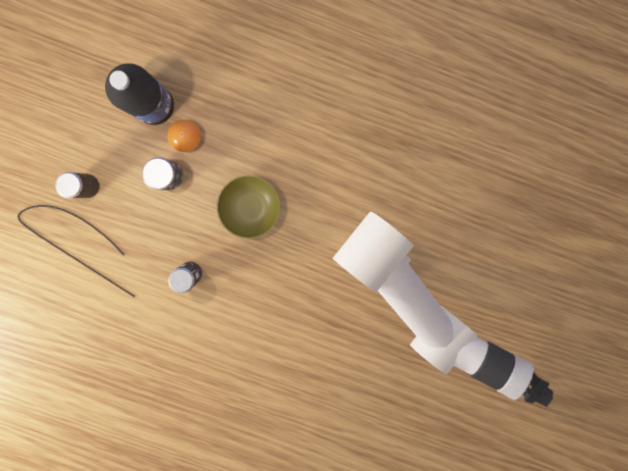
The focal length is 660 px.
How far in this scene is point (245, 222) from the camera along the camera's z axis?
146.1cm

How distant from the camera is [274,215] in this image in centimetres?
144.4

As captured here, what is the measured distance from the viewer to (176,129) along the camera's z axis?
1.387 m

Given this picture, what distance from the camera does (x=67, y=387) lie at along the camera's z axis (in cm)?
146.9

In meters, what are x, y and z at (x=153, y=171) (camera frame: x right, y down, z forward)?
(-0.325, -0.130, 1.329)

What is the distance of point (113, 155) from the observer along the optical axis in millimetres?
1444

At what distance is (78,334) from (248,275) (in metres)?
0.402

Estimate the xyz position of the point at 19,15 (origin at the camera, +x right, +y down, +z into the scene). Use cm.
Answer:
(-63.7, -47.6, 141.7)

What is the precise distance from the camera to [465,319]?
150.1cm

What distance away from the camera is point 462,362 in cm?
114.3

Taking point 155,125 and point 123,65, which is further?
point 155,125

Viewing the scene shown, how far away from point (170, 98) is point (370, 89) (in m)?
0.437

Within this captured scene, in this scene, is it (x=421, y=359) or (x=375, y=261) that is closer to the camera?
(x=375, y=261)

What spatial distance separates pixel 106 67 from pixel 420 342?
0.893 metres

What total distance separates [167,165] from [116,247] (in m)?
0.251

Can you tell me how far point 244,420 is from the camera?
4.893 ft
